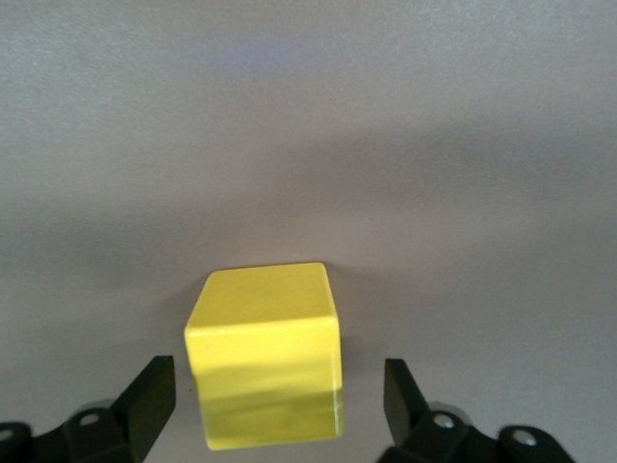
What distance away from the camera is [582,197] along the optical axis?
16.7cm

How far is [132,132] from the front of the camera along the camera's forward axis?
0.149 m

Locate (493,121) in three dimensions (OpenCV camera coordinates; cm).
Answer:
(7.5, -4.4, 15.5)

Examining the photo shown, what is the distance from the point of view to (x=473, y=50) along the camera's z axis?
0.479 feet

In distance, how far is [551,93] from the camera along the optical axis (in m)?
0.152

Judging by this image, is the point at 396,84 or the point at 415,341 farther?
the point at 415,341

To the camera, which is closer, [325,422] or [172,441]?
[325,422]

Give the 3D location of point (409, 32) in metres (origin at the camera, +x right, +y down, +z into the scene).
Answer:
(0.038, -0.075, 0.143)

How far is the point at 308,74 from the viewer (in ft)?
0.478

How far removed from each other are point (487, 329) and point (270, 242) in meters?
0.112

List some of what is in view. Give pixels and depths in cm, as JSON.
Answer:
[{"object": "yellow block", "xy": [267, 353], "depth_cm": 12.8}]

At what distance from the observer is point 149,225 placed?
0.160 metres

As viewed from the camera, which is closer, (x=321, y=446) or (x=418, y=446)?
(x=418, y=446)

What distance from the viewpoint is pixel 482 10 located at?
0.142 metres

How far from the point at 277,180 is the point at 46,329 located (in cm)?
12.5

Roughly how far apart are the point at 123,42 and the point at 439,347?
0.613 ft

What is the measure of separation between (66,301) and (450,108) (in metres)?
0.182

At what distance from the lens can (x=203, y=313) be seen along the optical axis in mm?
135
